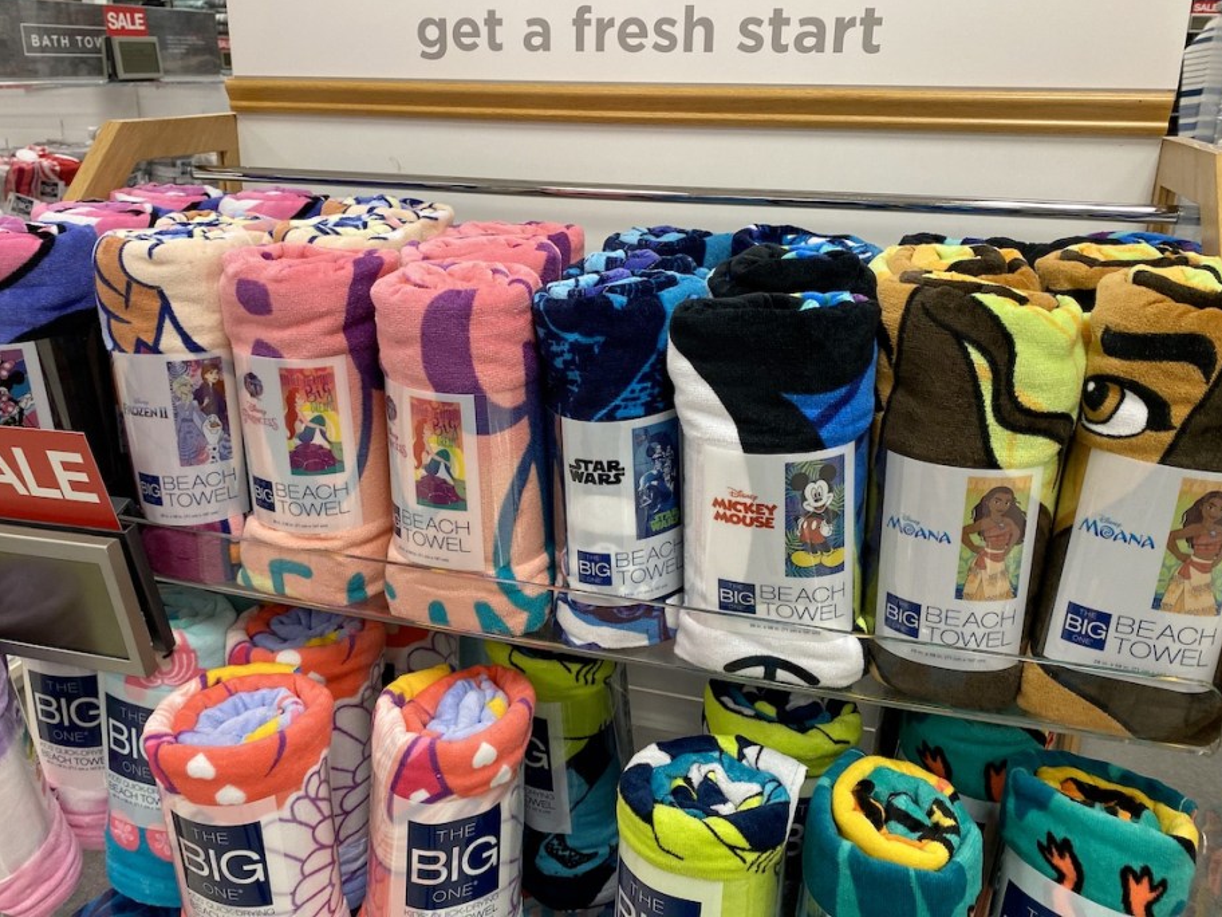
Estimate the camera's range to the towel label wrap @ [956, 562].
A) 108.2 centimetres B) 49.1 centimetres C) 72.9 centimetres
A) 108.2 centimetres
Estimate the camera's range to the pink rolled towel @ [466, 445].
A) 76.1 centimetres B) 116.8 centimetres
B) 116.8 centimetres
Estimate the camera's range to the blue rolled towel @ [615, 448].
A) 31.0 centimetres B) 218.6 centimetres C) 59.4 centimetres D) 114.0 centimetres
D) 114.0 centimetres
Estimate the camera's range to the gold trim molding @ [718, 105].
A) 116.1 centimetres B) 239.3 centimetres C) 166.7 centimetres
C) 166.7 centimetres
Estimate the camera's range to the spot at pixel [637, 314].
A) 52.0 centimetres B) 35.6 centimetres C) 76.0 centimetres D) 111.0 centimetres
D) 111.0 centimetres
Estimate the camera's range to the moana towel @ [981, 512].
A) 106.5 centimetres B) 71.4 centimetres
A) 106.5 centimetres
